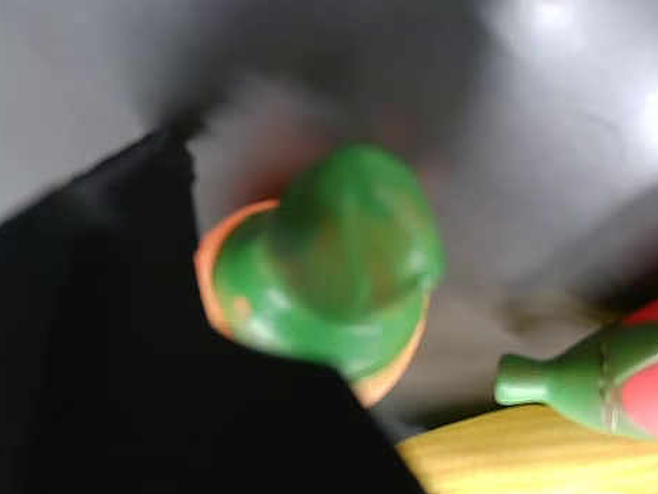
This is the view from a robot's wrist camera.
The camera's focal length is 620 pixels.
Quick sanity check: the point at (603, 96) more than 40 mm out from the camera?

Yes

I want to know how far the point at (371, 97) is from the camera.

About 107 mm

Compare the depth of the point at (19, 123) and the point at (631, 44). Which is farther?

The point at (19, 123)

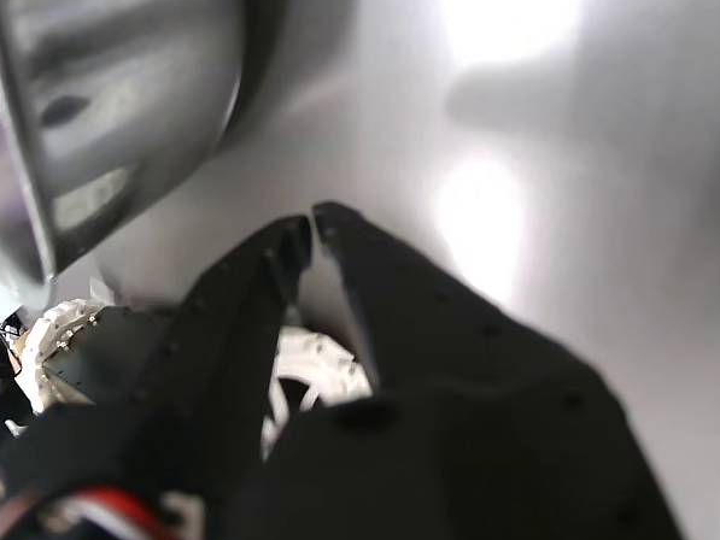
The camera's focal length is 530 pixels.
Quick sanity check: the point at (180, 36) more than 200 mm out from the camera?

No

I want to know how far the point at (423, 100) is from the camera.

About 153 mm

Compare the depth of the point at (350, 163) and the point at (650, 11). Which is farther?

The point at (350, 163)

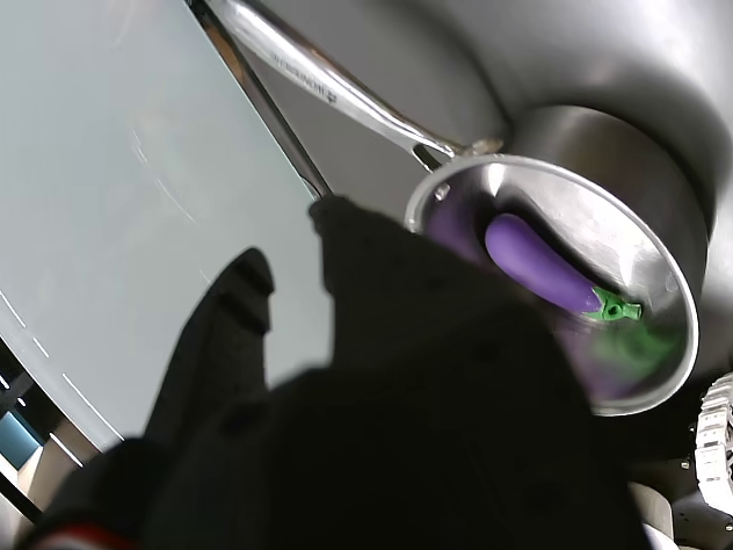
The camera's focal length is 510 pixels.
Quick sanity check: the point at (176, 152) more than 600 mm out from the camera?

No

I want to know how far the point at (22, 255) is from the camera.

About 382 mm

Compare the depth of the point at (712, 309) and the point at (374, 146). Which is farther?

The point at (374, 146)

